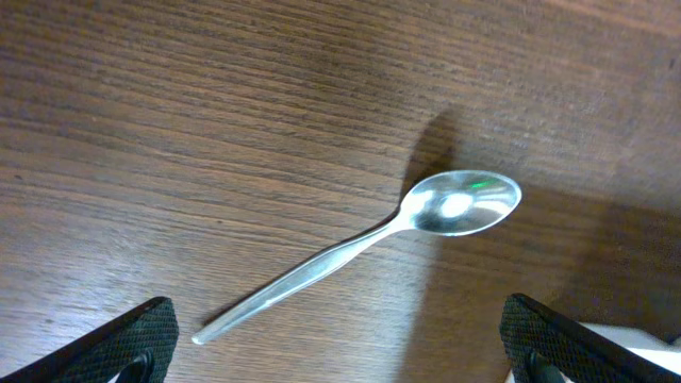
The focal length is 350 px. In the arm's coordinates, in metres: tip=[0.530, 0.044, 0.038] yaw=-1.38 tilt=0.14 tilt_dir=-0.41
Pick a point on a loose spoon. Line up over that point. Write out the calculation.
Loose spoon: pixel (455, 204)
Where the gripper would land: (329, 240)
Offset right in the picture ≈ 0.043 m
Offset up in the picture ≈ 0.019 m
Picture right, in the arm's axes = (cos(yaw), sin(yaw)) = (cos(-1.38), sin(-1.38)) = (0.190, -0.982)
Picture up, in the arm's axes = (-sin(yaw), cos(yaw)) = (0.982, 0.190)
Move = offset right · picture right + offset up · picture up = 0.043 · (0.190, -0.982) + 0.019 · (0.982, 0.190) = (0.027, -0.039) m
New position = tip + move = (0.530, 0.044) + (0.027, -0.039) = (0.557, 0.005) m
Length of the move = √(0.027² + (-0.039)²) = 0.047 m
Already lined up (within 0.02 m)? 0.047 ≥ 0.02, so no
